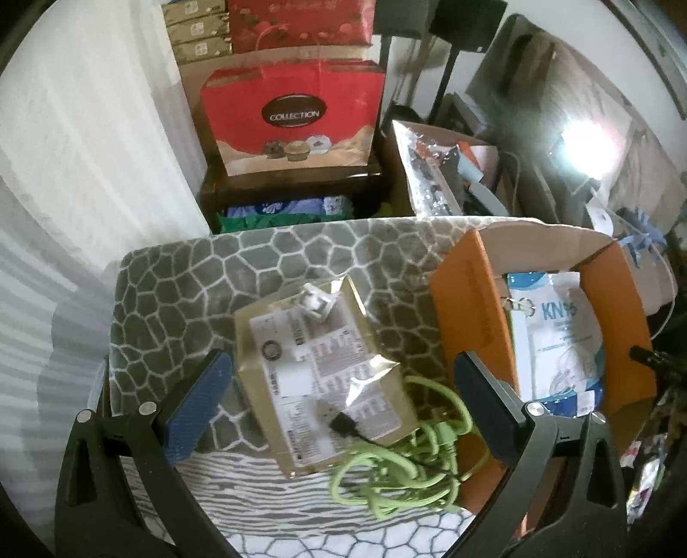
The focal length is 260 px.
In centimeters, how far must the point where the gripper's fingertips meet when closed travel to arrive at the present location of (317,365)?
6.7

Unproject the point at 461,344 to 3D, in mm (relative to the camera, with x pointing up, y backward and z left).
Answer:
(-55, -197, -99)

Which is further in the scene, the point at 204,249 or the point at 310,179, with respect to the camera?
the point at 310,179

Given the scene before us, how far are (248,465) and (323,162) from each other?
1.867ft

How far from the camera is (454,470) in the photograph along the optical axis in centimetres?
13.2

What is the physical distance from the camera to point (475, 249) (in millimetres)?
173

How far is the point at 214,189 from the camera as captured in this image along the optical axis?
532mm

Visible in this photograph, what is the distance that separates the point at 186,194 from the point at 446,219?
43.3cm

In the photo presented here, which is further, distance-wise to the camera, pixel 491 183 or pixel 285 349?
pixel 491 183

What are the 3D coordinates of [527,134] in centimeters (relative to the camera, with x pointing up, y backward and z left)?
(39.4, -52.2, -51.7)

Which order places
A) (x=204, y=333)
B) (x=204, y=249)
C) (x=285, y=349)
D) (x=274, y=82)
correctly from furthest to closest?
1. (x=274, y=82)
2. (x=204, y=249)
3. (x=204, y=333)
4. (x=285, y=349)

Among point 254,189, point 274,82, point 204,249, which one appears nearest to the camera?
point 204,249

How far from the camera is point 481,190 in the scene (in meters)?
0.533

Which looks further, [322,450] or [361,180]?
[361,180]

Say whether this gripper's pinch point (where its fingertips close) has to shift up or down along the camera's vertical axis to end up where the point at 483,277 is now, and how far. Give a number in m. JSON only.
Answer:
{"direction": "up", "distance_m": 0.034}

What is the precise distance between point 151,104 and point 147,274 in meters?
0.250

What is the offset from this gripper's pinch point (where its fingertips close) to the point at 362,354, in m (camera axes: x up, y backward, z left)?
(-0.021, -0.056, -0.015)

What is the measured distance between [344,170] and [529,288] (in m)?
0.463

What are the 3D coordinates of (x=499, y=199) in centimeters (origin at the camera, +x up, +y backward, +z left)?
(20.1, -57.7, -40.8)

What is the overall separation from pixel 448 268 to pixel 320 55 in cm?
47.5

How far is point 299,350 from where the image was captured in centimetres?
19.4

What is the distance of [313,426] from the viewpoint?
162mm

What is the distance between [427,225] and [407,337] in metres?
0.134

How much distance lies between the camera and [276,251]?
26.2 centimetres

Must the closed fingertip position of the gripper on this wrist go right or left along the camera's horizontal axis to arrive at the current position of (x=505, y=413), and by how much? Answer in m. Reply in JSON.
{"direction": "right", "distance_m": 0.051}

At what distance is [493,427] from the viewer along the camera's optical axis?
0.068m

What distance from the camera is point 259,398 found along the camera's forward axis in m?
0.171
